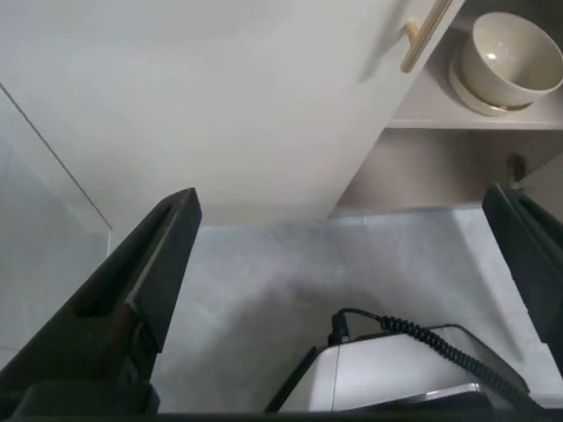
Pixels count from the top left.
The camera is separated from the surface at (435, 164) by 81.7 cm.
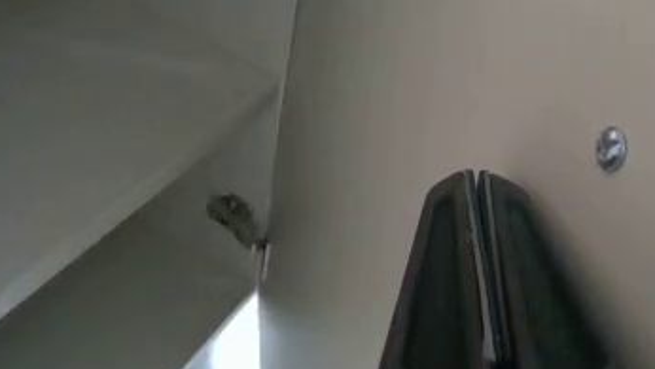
The camera is separated from the surface at (154, 243) by 69.2 cm.
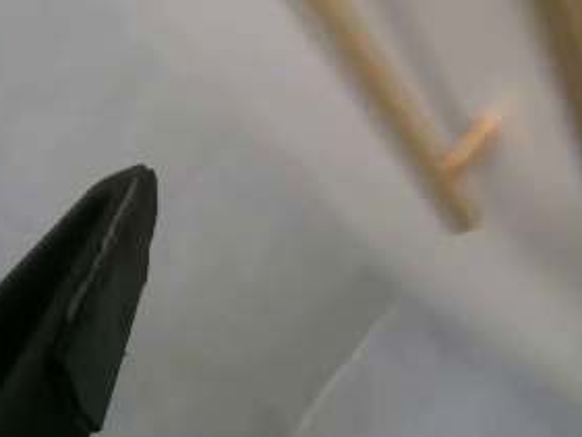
The camera is separated from the surface at (317, 386) by 88.8 cm.
